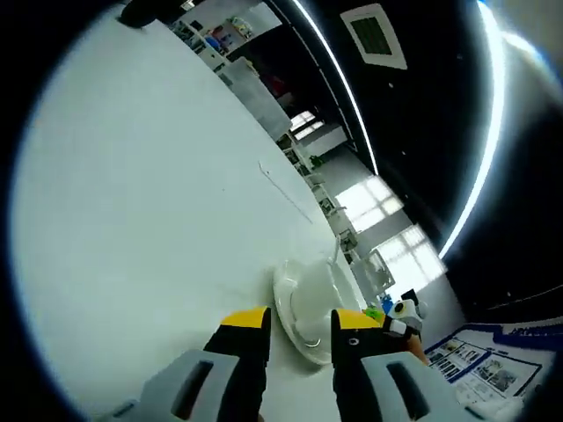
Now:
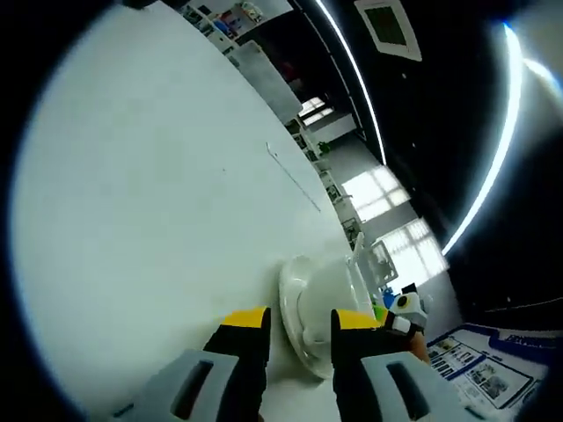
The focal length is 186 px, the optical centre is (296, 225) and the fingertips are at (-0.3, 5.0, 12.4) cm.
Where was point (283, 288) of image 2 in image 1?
[276, 289]
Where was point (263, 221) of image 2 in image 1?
[258, 232]
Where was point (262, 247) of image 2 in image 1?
[257, 254]
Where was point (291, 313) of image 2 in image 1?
[286, 310]
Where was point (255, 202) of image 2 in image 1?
[251, 215]
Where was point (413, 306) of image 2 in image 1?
[408, 311]
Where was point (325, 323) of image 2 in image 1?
[317, 319]
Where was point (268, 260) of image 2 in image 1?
[262, 265]
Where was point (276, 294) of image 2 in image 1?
[271, 294]
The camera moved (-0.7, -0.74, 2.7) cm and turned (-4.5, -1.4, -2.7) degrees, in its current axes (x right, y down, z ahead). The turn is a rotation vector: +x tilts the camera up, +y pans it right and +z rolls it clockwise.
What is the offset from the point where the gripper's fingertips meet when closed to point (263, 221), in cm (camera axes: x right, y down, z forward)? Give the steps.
In image 1: (258, 232)
Lens distortion: small
Without the rotation = (258, 232) rotated by (4.5, 1.4, 2.7) degrees = (263, 216)
Parallax in y = 216 - 221 = -5 px, too small to triangulate
Depth ≈ 21.0 cm
Right of the camera = (x - centre x) × depth / focal length = (263 - 296) × 21.0 / 186 = -3.7 cm
Down from the camera = (y - centre y) × depth / focal length = (221 - 225) × 21.0 / 186 = -0.5 cm
Offset = (right, down, depth) - fingertips = (-3.7, -0.5, 21.0) - (-0.3, 5.0, 12.4) = (-3.4, -5.5, 8.6) cm
Is that point where the fingertips would close? no
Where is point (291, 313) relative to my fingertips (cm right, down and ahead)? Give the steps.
In image 1: (286, 310)
Lens distortion: small
Without the rotation = (286, 310) rotated by (4.5, 1.4, 2.7) degrees = (287, 292)
Parallax in y = 292 - 313 = -21 px
Pixels from centre = 292 - 225 = 67 px
Depth = (focal length × move down - pixels from centre × move ahead) / parallax = (186 × (-0.74) - 67 × 2.7) / (-21) = (-137.64 - 180.9) / (-21) = -318.54 / (-21) = 15.2 cm
Right of the camera ≈ -0.4 cm
Down from the camera ≈ 7.8 cm
Offset = (right, down, depth) - fingertips = (-0.4, 7.8, 15.2) - (-0.3, 5.0, 12.4) = (-0.1, 2.8, 2.8) cm
Is that point where the fingertips would close? no
